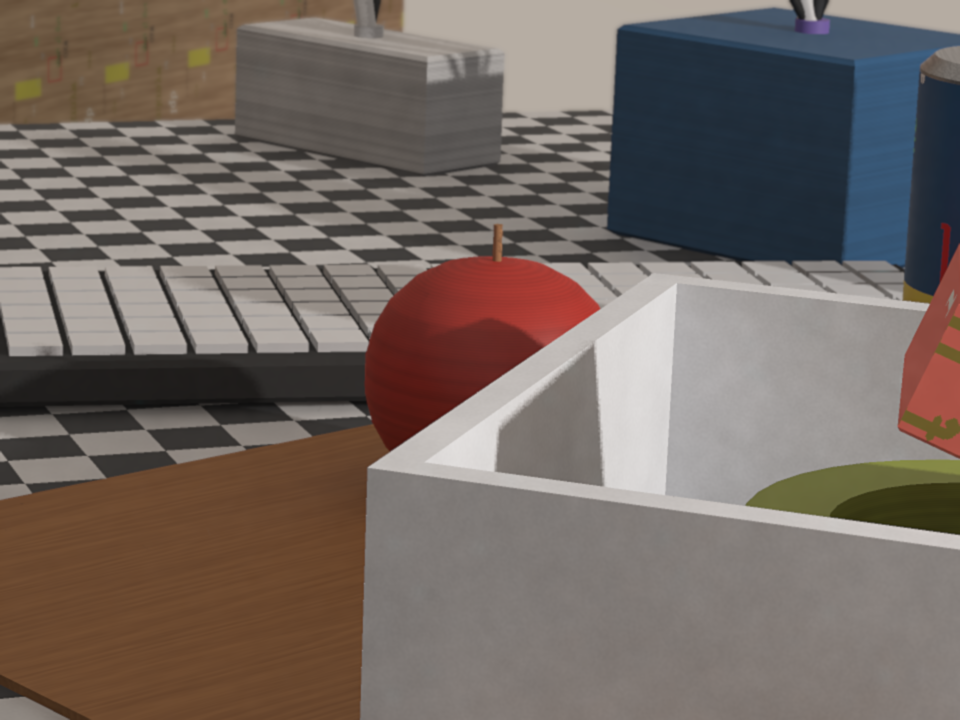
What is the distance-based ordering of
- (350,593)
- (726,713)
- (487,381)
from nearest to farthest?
(726,713), (350,593), (487,381)

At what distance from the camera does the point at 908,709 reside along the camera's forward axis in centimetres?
55.1

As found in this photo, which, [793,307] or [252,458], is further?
[252,458]

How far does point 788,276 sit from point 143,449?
0.904 feet

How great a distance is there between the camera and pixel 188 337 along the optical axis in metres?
0.928

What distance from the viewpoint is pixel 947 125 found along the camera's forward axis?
0.821 meters

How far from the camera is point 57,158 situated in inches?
51.44

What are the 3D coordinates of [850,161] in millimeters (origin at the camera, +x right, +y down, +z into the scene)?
(139, -75, 1105)

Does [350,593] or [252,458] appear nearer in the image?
[350,593]

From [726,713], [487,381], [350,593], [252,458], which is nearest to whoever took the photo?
[726,713]

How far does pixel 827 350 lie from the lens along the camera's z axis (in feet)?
2.430

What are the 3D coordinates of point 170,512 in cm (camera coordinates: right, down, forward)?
(-8.4, 4.1, 79.5)

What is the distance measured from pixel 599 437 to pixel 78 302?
0.996ft

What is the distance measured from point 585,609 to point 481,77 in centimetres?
76.1

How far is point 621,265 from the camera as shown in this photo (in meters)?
1.042

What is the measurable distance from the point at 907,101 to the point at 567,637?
0.594 m

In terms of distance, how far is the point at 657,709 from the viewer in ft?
1.864

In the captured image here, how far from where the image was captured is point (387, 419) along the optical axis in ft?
2.631

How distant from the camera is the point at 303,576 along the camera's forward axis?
0.746 meters

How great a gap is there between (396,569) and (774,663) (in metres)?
0.078

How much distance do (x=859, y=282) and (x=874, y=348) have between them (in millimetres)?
296

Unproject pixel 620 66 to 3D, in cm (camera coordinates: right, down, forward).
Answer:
(5.6, -11.7, 117.3)
